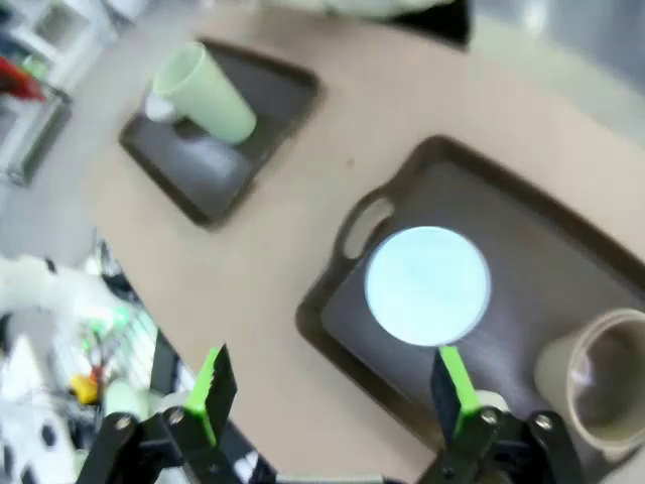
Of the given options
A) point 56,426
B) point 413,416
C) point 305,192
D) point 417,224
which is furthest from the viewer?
point 56,426

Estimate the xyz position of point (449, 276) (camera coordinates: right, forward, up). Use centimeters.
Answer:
(11.5, 32.9, -2.5)

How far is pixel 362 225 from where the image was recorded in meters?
0.416

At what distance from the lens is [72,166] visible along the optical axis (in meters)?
2.359

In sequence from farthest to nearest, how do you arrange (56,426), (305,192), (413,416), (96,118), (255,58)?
(96,118) > (56,426) > (255,58) > (305,192) > (413,416)

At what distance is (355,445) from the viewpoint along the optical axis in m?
0.365

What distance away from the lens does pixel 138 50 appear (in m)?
2.478

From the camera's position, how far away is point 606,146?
345 mm

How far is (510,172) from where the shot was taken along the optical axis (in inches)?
14.39

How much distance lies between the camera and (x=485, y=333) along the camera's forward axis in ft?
1.138

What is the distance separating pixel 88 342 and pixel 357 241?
0.663 m

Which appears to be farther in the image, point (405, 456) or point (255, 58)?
point (255, 58)

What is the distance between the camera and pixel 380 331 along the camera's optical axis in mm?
387

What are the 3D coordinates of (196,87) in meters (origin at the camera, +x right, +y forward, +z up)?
(-0.162, 0.401, 0.201)

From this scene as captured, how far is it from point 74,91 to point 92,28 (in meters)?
0.673

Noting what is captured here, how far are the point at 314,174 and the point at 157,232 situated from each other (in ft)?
0.917

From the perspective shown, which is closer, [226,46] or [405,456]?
[405,456]

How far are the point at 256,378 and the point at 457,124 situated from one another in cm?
40.3

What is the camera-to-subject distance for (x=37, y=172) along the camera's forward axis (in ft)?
8.731

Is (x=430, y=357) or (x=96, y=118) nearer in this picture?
(x=430, y=357)

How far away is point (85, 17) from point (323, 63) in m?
3.560

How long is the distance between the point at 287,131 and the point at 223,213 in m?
0.147

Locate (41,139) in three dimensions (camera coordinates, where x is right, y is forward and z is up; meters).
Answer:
(-2.964, 2.847, 1.149)
